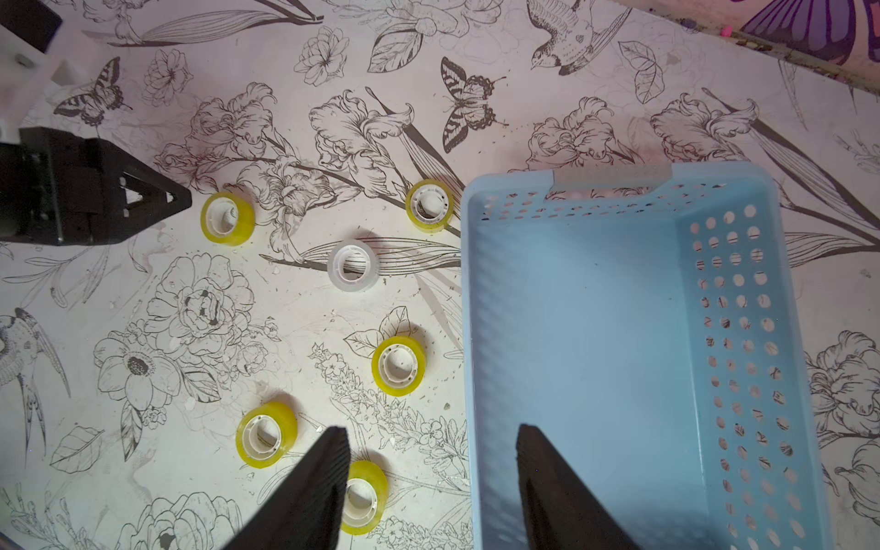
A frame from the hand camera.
sideways alignment to the light blue storage box at [572, 332]:
right by 0.126 m
gripper advance to level with the light blue storage box at [572, 332]:
0.166 m
